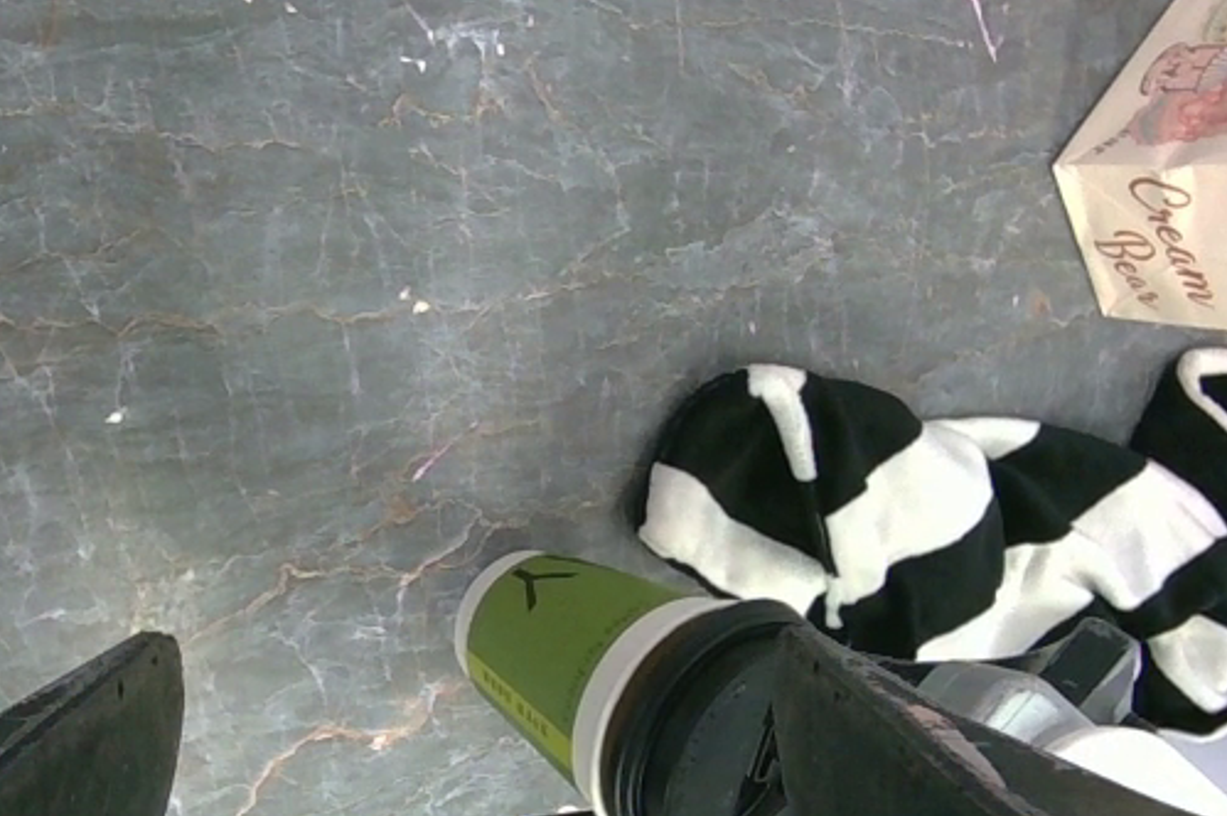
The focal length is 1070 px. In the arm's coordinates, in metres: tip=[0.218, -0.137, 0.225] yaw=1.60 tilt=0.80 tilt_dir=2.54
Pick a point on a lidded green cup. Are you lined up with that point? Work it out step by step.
Lidded green cup: pixel (547, 647)
Going straight down, the gripper lands at: (109, 428)
Offset right in the picture: about 0.122 m
Offset up in the picture: about -0.078 m
Picture right, in the arm's axes = (cos(yaw), sin(yaw)) = (cos(1.60), sin(1.60)) = (-0.029, 1.000)
Picture up, in the arm's axes = (-sin(yaw), cos(yaw)) = (-1.000, -0.029)
Move = offset right * picture right + offset up * picture up = 0.122 * (-0.029, 1.000) + (-0.078) * (-1.000, -0.029) = (0.074, 0.124) m
New position = tip + move = (0.218, -0.137) + (0.074, 0.124) = (0.292, -0.013) m
Distance to move = sqrt(0.074^2 + 0.124^2) = 0.144 m
Lined up (within 0.02 m)? 0.144 >= 0.02, so no
